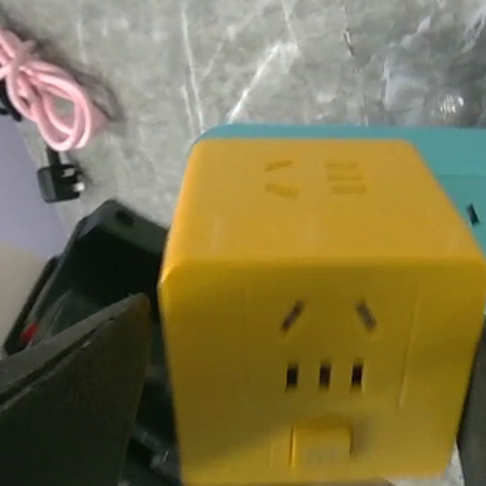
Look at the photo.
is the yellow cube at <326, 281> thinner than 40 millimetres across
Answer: No
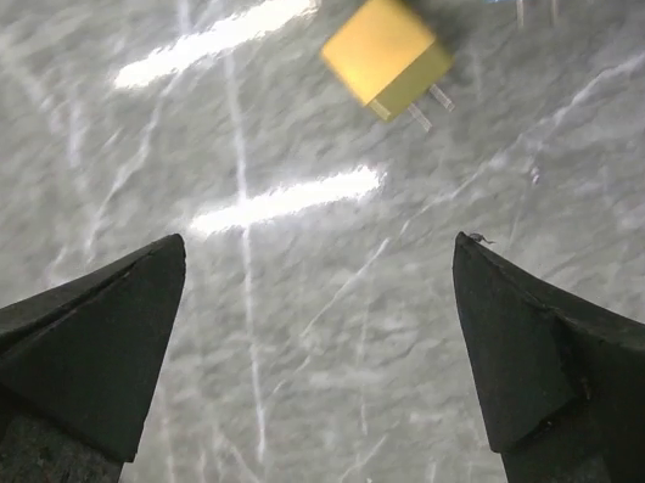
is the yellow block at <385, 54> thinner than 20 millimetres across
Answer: No
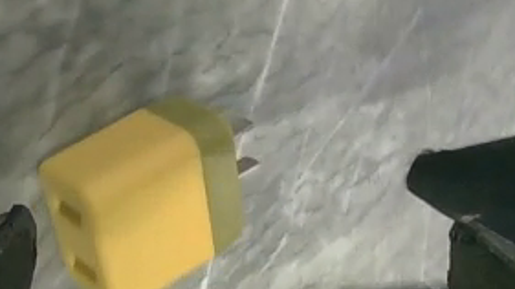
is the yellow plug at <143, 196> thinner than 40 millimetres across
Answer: No
